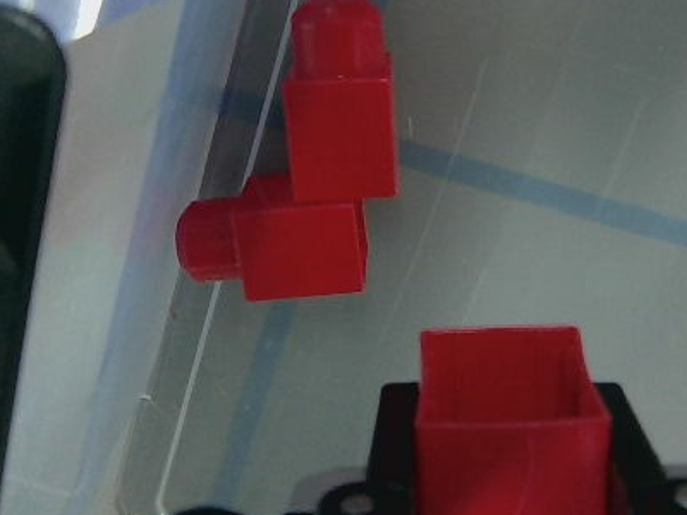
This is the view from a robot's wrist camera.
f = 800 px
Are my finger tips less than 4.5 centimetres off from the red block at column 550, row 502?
Yes.
